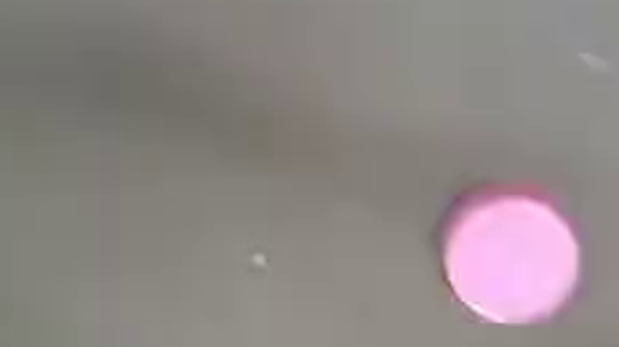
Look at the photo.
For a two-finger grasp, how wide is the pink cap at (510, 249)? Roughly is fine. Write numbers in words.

forty millimetres

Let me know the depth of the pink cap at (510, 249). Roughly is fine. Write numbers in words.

three hundred nine millimetres

